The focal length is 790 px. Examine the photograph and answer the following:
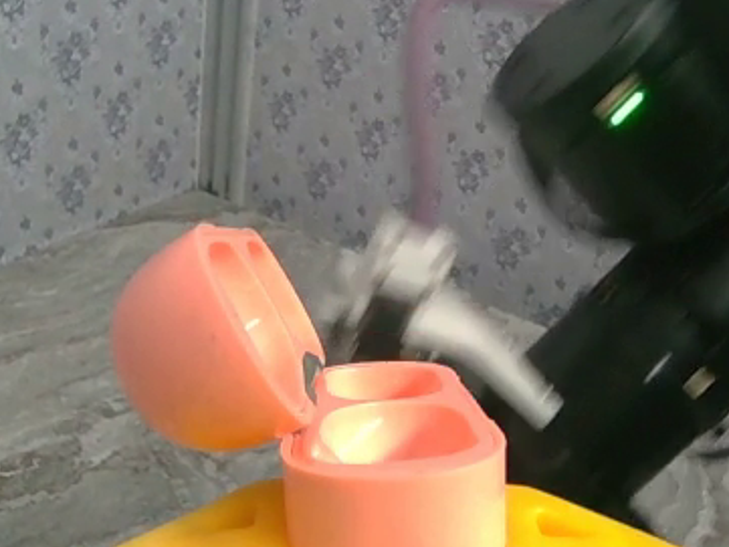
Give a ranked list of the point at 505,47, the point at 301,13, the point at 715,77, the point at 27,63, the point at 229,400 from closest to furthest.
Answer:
the point at 229,400
the point at 715,77
the point at 27,63
the point at 505,47
the point at 301,13

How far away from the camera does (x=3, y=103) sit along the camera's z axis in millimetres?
673

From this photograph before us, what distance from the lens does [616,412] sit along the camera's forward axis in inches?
8.82

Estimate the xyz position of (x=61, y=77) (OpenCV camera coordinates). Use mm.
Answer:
(-277, -179, 718)

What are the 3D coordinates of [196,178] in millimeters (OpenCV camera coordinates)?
(-200, -114, 946)

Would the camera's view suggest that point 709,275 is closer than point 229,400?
No

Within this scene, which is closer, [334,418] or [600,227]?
[334,418]

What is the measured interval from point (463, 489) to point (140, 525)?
17.41 inches

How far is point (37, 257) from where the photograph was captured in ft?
2.346

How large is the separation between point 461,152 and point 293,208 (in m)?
0.230

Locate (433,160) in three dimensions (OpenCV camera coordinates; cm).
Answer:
(7.2, -11.9, 82.7)

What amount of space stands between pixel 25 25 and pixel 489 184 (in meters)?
0.456

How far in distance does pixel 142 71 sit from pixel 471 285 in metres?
0.411

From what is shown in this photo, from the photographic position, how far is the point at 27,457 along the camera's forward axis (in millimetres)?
500

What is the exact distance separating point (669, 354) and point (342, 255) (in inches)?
23.56

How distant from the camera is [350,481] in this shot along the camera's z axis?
0.066 metres

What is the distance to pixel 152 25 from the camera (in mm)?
795

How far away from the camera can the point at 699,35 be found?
19.4cm

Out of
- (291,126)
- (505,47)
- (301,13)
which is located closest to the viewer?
(505,47)

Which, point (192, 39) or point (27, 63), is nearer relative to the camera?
point (27, 63)

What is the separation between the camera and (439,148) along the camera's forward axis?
0.820 m

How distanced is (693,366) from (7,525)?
1.290ft

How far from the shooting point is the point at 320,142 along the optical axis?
0.890 metres
